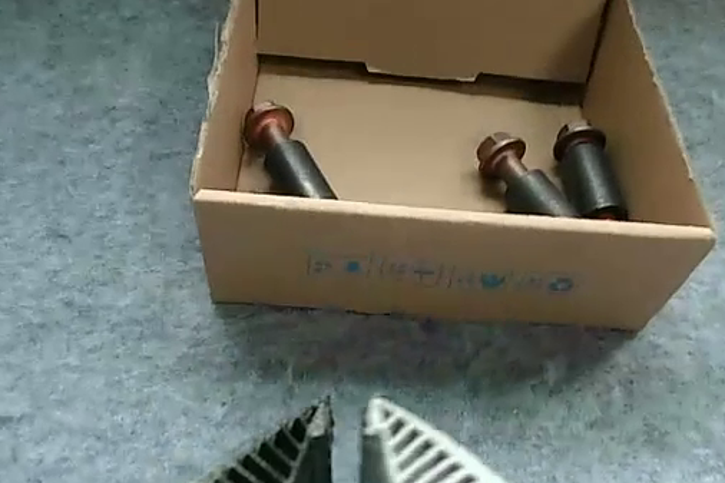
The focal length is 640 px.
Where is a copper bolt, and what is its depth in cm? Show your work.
Pixel: (268, 122)
Edges: (256, 149), (278, 105)
Size in the image = sqrt((278 - 256)**2 + (149 - 105)**2) = 49 px
Physical size ~ 1.9 cm
Depth = focal length * physical size / size in the image = 640 * 1.9 / 49 = 24.8 cm
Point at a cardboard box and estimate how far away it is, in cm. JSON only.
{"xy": [394, 68], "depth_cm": 28.8}
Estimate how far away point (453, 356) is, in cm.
21.6
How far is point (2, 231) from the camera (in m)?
0.229
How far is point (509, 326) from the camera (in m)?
0.224
